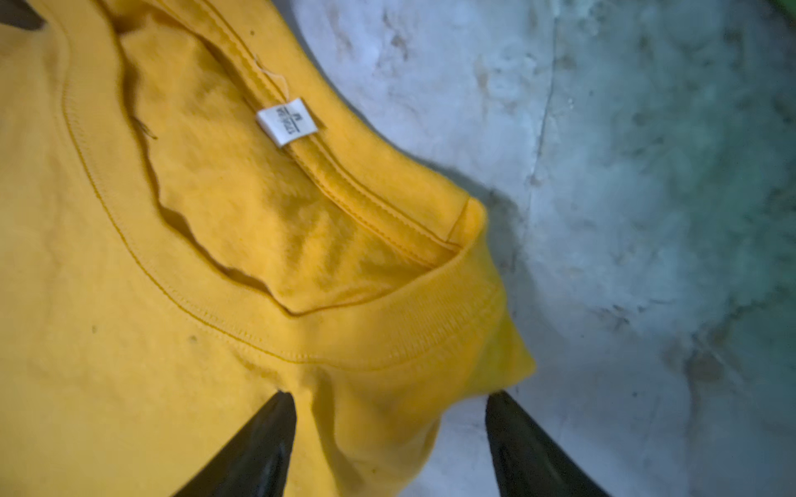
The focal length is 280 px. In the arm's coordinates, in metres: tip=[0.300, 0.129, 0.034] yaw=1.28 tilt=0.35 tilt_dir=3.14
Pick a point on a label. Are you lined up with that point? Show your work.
Label: pixel (286, 121)
Going straight down, the gripper lands at: (399, 371)
Gap right in the picture ≈ -0.041 m
Gap up in the picture ≈ 0.091 m
Picture right, in the arm's axes = (cos(yaw), sin(yaw)) = (cos(1.28), sin(1.28)) = (0.287, 0.958)
Picture up, in the arm's axes = (-sin(yaw), cos(yaw)) = (-0.958, 0.287)
Move = gap right × picture right + gap up × picture up = -0.041 × (0.287, 0.958) + 0.091 × (-0.958, 0.287) = (-0.099, -0.013) m
Target = tip + move = (0.300, 0.129) + (-0.099, -0.013) = (0.201, 0.116) m
Length of the move = √((-0.099)² + (-0.013)²) = 0.100 m
Lined up (within 0.02 m)? 0.100 ≥ 0.02, so no
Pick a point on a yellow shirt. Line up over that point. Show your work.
Yellow shirt: pixel (219, 268)
Going straight down, the gripper lands at: (399, 371)
Gap right in the picture ≈ -0.073 m
Gap up in the picture ≈ 0.040 m
Picture right, in the arm's axes = (cos(yaw), sin(yaw)) = (cos(1.28), sin(1.28)) = (0.287, 0.958)
Picture up, in the arm's axes = (-sin(yaw), cos(yaw)) = (-0.958, 0.287)
Move = gap right × picture right + gap up × picture up = -0.073 × (0.287, 0.958) + 0.040 × (-0.958, 0.287) = (-0.059, -0.058) m
Target = tip + move = (0.300, 0.129) + (-0.059, -0.058) = (0.241, 0.071) m
Length of the move = √((-0.059)² + (-0.058)²) = 0.083 m
Lined up before moving (within 0.02 m)? 0.083 ≥ 0.02, so no
